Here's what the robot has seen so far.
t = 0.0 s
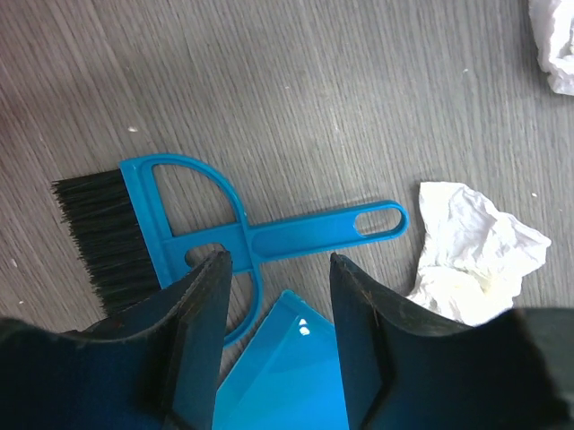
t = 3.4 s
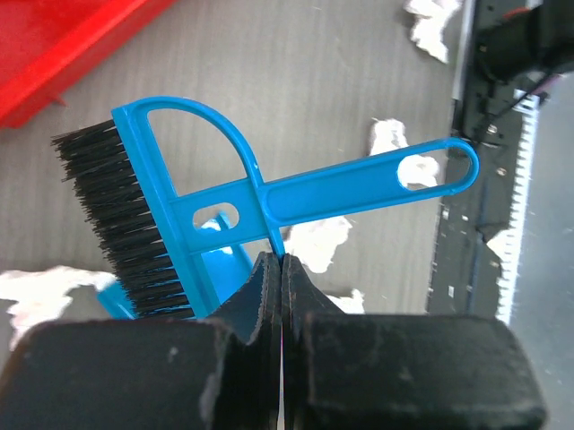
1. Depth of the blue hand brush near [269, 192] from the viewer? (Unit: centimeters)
13.8 centimeters
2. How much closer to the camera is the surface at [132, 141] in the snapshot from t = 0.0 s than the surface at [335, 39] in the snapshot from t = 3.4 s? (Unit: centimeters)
19.5 centimeters
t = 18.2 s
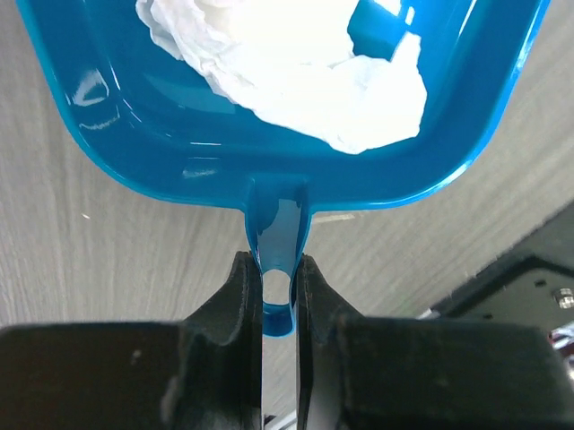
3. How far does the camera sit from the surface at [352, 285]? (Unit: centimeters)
21.8 centimeters
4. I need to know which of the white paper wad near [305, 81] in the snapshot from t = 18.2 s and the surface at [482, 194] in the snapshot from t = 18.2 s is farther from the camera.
the surface at [482, 194] in the snapshot from t = 18.2 s
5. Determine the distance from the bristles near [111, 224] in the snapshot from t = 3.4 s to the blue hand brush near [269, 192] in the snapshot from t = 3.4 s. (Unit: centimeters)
7.1 centimeters
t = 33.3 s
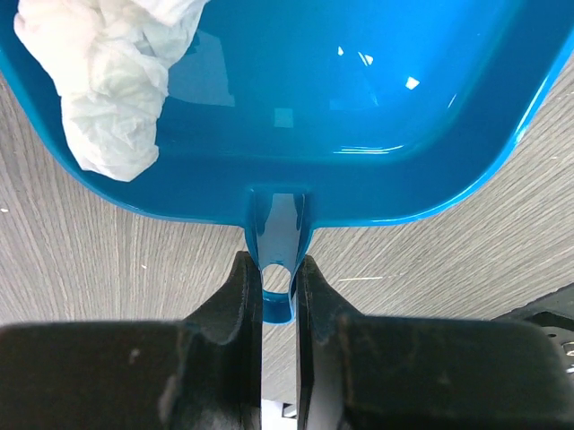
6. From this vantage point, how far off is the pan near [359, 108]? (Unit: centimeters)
10.8 centimeters
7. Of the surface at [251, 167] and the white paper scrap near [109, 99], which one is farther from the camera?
the surface at [251, 167]
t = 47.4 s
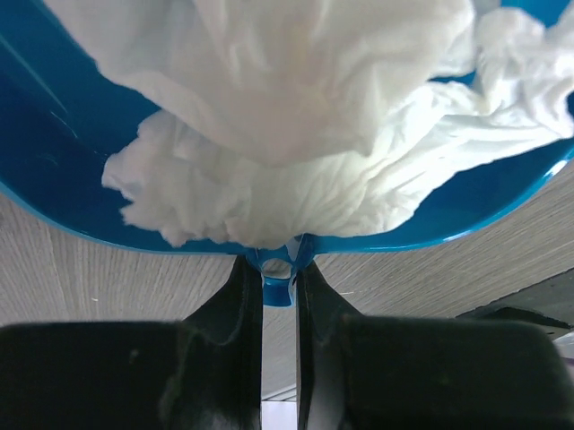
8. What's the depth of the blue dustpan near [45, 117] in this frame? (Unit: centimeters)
8.5 centimeters
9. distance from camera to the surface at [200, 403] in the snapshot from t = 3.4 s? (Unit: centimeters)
3.0 centimeters
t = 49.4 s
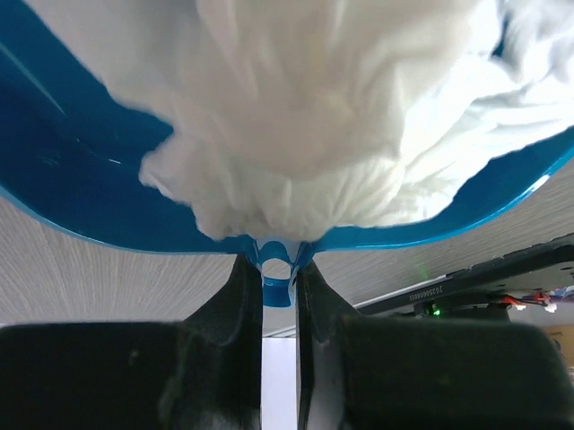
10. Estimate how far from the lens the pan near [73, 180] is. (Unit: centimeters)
9.0 centimeters
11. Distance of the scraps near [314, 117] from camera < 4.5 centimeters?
no
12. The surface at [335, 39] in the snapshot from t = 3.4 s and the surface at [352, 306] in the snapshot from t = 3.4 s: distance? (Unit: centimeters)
27.1 centimeters
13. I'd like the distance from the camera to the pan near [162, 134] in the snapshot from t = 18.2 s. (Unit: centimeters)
11.8 centimeters
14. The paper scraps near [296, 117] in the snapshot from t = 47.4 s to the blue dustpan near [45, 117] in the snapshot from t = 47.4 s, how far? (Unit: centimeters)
6.2 centimeters
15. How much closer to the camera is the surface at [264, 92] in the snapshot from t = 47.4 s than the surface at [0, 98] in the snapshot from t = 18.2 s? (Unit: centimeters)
6.6 centimeters
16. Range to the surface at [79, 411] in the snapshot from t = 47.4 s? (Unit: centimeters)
2.9 centimeters
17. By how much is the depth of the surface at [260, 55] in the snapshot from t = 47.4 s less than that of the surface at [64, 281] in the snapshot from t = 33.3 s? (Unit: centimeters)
16.3 centimeters
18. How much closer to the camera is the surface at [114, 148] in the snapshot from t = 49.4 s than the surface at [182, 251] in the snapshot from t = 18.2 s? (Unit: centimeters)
10.2 centimeters
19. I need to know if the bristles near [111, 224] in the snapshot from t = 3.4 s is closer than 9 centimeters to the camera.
no
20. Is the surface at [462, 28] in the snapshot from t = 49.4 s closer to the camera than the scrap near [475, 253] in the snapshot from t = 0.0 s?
yes
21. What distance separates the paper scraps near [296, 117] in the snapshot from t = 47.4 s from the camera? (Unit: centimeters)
7.1 centimeters
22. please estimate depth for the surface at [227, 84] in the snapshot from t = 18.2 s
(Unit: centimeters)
10.2 centimeters
